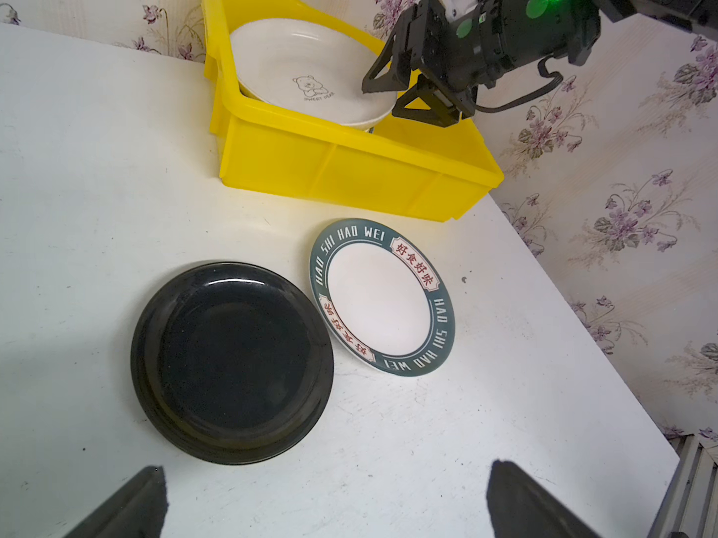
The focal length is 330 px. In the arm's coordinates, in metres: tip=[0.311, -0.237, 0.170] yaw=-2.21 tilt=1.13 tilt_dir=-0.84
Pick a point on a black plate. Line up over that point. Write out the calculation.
Black plate: at (232, 360)
Going straight down, the gripper lands at: (225, 523)
Error right in the image: about -0.015 m (measured in the arm's xy plane; from this camera angle, the point appears right of the landing spot)
Error up in the image: about 0.099 m
Image right, in the arm's axes = (cos(yaw), sin(yaw)) = (cos(-2.21), sin(-2.21)) = (-0.597, -0.803)
Image up, in the arm's axes = (-sin(yaw), cos(yaw)) = (0.803, -0.597)
Move = error right * image right + error up * image up = -0.015 * (-0.597, -0.803) + 0.099 * (0.803, -0.597) = (0.088, -0.047) m
Target = tip + move = (0.311, -0.237) + (0.088, -0.047) = (0.399, -0.284) m
Length of the move = sqrt(0.088^2 + (-0.047)^2) = 0.100 m
Lined up already (within 0.02 m)? 0.100 >= 0.02, so no
